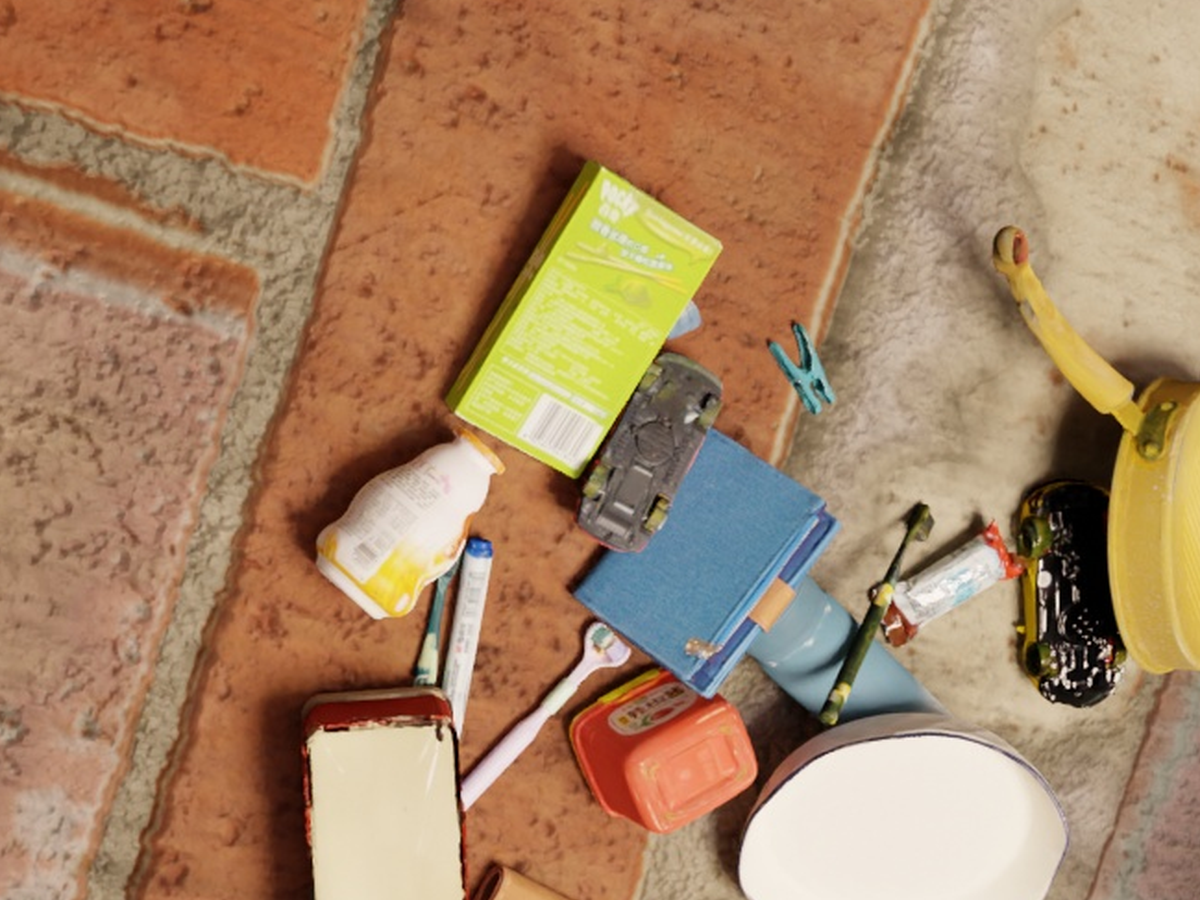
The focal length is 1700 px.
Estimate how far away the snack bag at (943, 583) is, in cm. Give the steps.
Endpoints: (882, 632), (1014, 552)
Real size ≈ 10.0 cm
Apparent size = √((1014 − 882)² + (632 − 552)²) = 154 px
Depth = focal length × real size / apparent size = 1700 × 10.0 / 154 = 110.4 cm
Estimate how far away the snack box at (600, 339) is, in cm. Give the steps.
Endpoints: (658, 200), (511, 446)
Real size ≈ 15.8 cm
Apparent size = √((658 − 511)² + (446 − 200)²) = 287 px
Depth = focal length × real size / apparent size = 1700 × 15.8 / 287 = 93.6 cm
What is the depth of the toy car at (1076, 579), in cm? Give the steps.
Endpoints: (1054, 479), (1080, 707)
Real size ≈ 15.4 cm
Apparent size = √((1080 − 1054)² + (707 − 479)²) = 229 px
Depth = focal length × real size / apparent size = 1700 × 15.4 / 229 = 114.3 cm
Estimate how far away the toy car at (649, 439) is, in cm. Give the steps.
Endpoints: (695, 362), (600, 543)
Real size ≈ 11.7 cm
Apparent size = √((695 − 600)² + (543 − 362)²) = 204 px
Depth = focal length × real size / apparent size = 1700 × 11.7 / 204 = 97.5 cm
